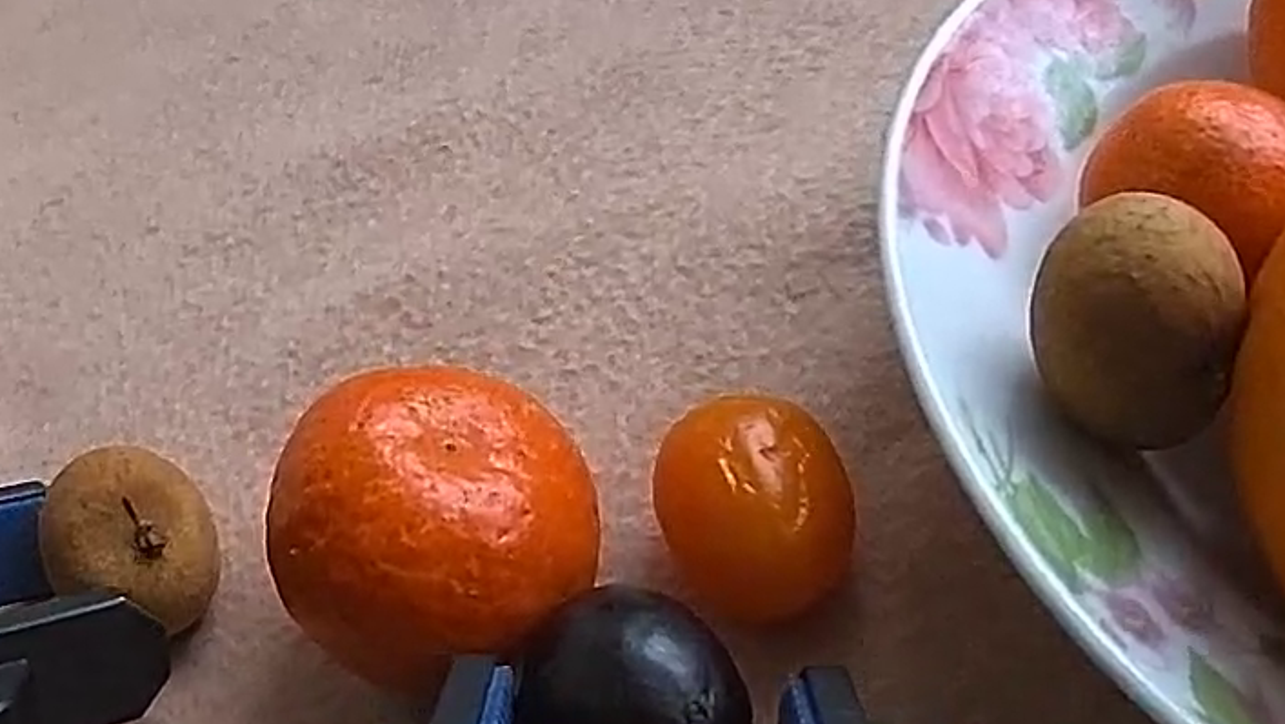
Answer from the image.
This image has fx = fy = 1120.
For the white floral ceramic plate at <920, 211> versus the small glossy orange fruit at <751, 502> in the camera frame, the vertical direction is up.
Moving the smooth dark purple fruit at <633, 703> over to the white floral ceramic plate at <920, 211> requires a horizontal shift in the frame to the right.
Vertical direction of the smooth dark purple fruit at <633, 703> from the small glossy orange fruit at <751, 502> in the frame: down
